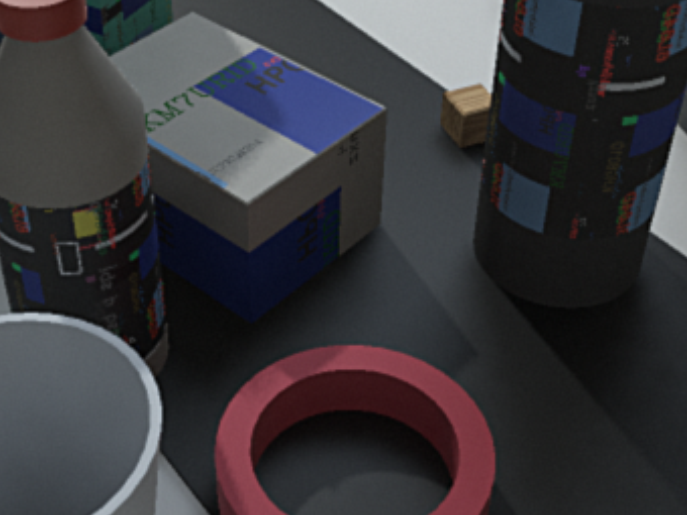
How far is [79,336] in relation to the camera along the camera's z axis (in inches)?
14.16

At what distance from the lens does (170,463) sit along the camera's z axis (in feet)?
1.501

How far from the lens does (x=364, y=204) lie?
0.540 metres

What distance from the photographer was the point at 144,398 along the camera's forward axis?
1.133 feet

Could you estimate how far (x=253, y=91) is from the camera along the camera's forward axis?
52.2 centimetres

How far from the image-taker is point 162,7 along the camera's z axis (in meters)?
0.640

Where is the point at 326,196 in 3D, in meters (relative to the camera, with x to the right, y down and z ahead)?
(-0.008, -0.026, 0.510)

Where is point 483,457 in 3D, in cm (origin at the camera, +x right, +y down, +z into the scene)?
(5.0, 7.2, 43.3)

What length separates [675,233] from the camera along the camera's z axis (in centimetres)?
56.6

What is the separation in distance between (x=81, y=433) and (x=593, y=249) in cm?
23.1

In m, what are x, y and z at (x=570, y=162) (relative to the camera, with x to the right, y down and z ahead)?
(0.089, -0.038, 0.471)

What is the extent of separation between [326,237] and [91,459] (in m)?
0.173

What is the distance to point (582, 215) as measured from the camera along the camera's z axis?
488 mm

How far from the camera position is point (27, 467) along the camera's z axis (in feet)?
1.294

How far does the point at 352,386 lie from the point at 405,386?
2.2 centimetres
